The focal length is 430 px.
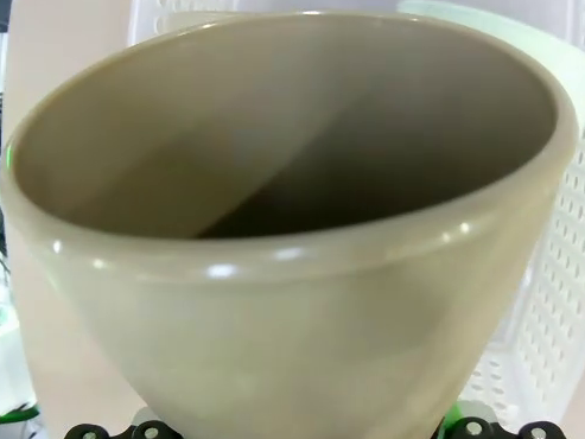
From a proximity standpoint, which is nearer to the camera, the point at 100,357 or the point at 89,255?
the point at 89,255

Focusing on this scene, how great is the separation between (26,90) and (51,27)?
0.178 feet

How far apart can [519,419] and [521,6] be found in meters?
0.205

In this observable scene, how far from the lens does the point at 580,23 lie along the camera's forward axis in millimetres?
170

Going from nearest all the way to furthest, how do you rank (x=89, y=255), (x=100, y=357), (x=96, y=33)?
(x=89, y=255), (x=96, y=33), (x=100, y=357)

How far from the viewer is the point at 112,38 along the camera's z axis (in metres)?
0.251

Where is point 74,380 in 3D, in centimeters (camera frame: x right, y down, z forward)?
(-20.5, 14.7, 34.5)

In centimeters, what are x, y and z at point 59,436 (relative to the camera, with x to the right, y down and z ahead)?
(-26.2, 23.6, 38.6)

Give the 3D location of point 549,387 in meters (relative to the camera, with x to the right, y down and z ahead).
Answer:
(0.113, 0.073, 0.155)

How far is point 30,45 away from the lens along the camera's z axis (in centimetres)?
27.3

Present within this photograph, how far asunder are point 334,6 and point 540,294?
18.4 cm

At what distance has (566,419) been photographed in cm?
22.0

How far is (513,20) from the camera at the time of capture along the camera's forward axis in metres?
0.173

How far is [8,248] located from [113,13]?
0.749ft

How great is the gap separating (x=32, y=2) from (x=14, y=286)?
0.818 ft

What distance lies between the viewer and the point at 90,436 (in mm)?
89

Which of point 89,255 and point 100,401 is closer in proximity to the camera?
point 89,255

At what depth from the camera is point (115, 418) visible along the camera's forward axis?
33.9 cm

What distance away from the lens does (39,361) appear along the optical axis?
356 mm

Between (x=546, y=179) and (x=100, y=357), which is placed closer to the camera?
(x=546, y=179)

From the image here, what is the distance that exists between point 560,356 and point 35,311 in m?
0.398

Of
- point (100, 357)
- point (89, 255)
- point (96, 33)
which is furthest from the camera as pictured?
point (100, 357)

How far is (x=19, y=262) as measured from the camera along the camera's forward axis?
329 mm
